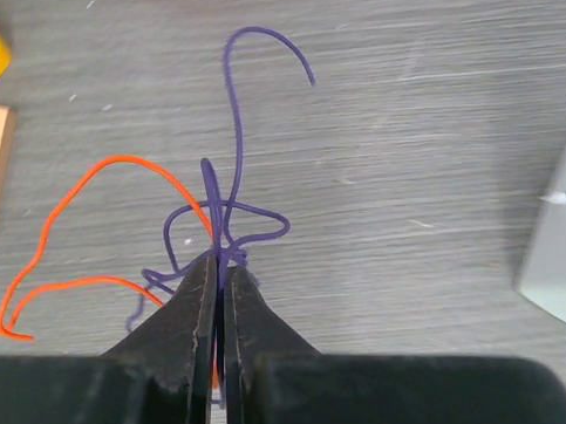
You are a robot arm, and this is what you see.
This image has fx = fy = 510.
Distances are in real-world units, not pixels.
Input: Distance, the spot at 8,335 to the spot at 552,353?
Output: about 0.303 m
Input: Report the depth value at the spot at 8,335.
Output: about 0.268 m
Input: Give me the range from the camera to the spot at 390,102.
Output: about 0.302 m
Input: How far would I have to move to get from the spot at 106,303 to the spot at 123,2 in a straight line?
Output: about 0.178 m
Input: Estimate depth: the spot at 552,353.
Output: about 0.294 m
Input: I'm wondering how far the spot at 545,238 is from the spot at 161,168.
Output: about 0.215 m
